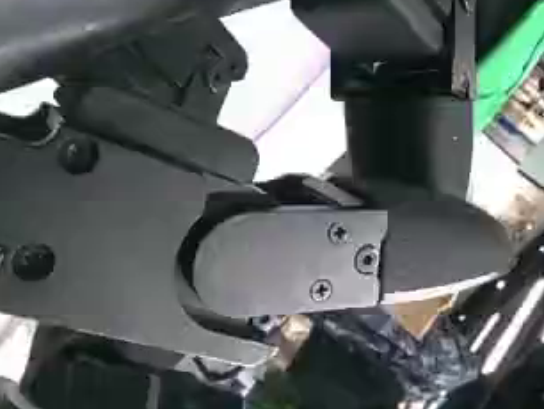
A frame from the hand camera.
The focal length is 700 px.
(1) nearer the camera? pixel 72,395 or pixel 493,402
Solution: Pixel 72,395
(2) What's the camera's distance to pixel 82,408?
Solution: Roughly 414 mm
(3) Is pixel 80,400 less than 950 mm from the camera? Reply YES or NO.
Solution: YES
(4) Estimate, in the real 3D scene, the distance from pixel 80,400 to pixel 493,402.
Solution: Roughly 4534 mm
